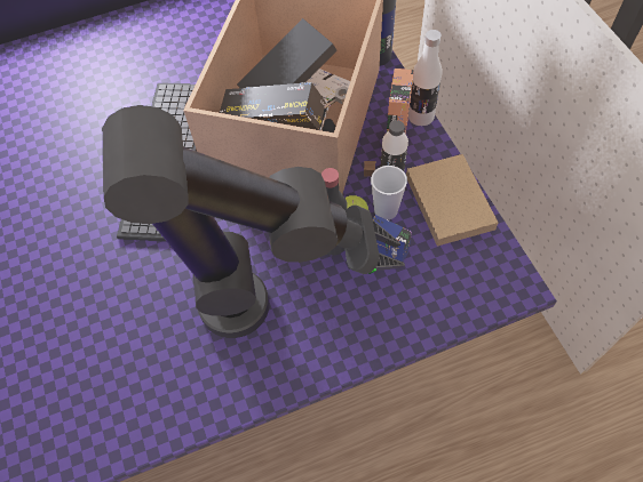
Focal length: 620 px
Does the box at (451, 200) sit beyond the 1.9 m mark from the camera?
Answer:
no
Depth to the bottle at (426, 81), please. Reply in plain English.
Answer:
1.32 m from the camera.
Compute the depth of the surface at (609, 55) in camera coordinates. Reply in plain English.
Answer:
1.36 m, roughly.
